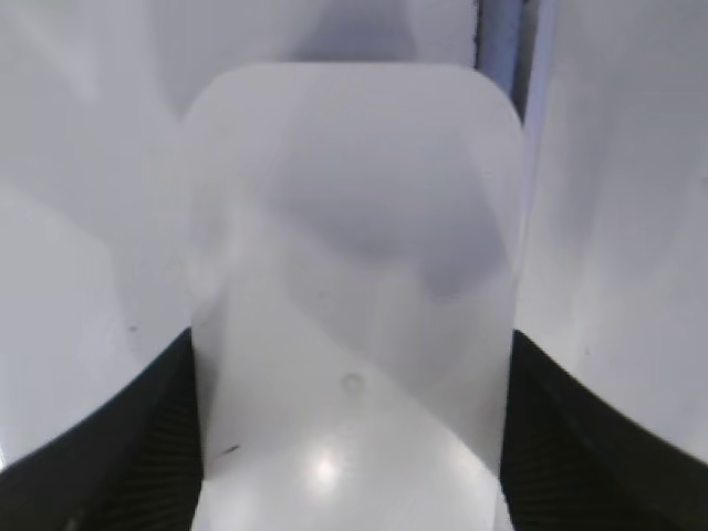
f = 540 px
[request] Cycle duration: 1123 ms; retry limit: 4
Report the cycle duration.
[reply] The cycle duration is 1123 ms.
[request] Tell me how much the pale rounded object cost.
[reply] Can't tell from the photo.
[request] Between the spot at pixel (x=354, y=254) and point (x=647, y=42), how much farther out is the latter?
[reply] 0.053 metres
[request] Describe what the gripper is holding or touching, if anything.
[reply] The gripper seems to be holding a pale, smooth object with rounded corners between its two dark fingers.
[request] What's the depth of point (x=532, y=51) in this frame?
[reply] 0.146 metres
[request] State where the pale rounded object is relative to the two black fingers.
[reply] The pale rounded object is between the two black fingers.
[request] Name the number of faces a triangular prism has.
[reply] A triangular prism has five faces.
